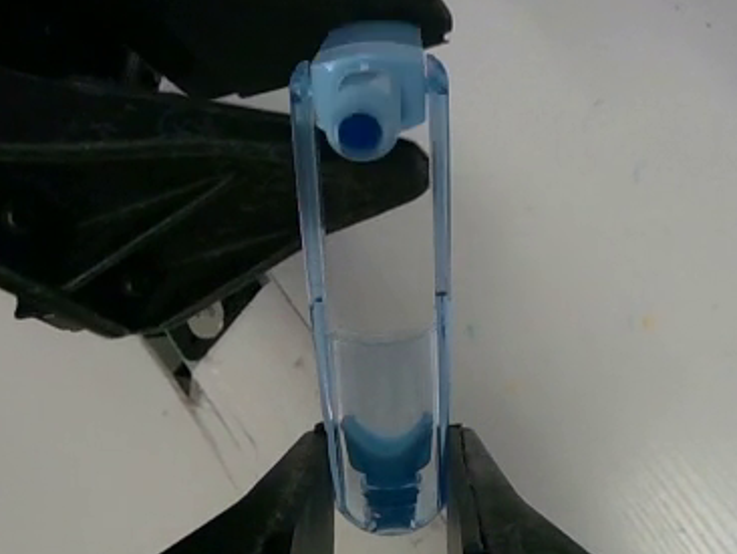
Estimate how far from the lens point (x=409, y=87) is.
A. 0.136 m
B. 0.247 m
A. 0.136 m
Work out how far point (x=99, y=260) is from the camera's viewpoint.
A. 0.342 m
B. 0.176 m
B. 0.176 m
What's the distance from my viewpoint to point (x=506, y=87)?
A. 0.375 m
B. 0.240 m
A. 0.375 m
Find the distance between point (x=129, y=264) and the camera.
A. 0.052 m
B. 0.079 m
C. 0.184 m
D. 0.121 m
C. 0.184 m
